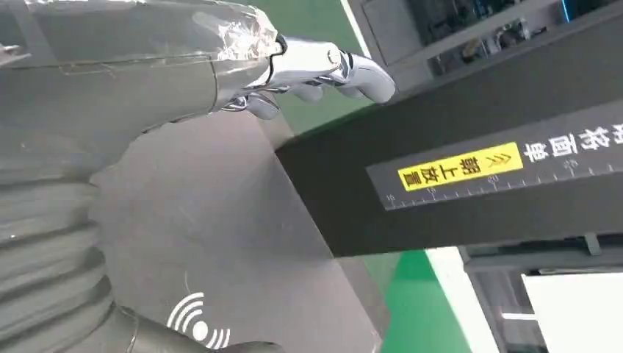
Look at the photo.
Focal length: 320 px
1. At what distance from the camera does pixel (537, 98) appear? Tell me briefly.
The distance from the camera to pixel (537, 98) is 19cm.
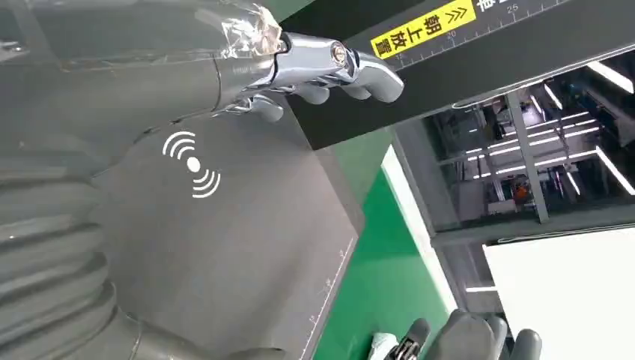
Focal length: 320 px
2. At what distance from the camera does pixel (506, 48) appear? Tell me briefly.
The distance from the camera to pixel (506, 48) is 26cm.
